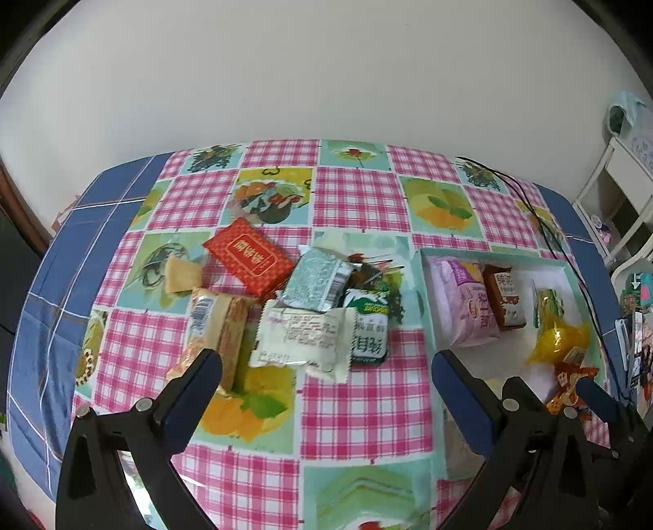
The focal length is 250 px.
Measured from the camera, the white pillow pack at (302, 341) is 20.1 cm away.
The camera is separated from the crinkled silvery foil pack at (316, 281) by 23.2 cm.
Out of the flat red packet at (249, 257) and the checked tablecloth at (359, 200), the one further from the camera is the checked tablecloth.
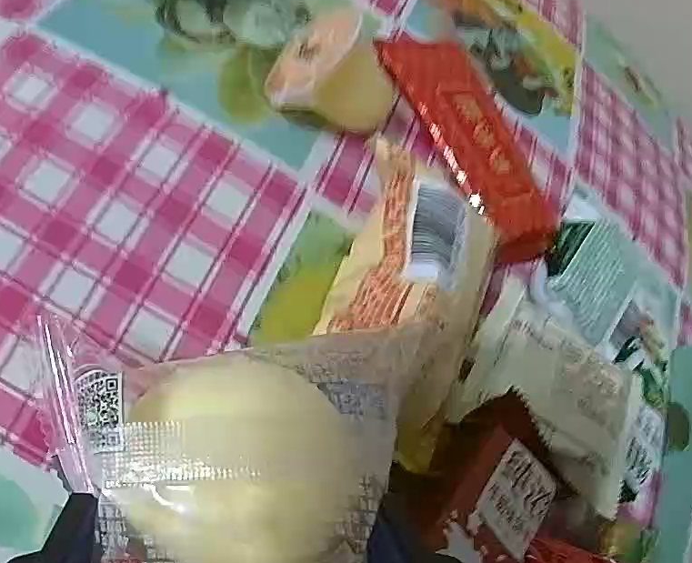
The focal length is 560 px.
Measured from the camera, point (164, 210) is 16.9 cm away.
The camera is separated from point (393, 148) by 19.1 cm.
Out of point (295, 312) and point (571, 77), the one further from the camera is point (571, 77).
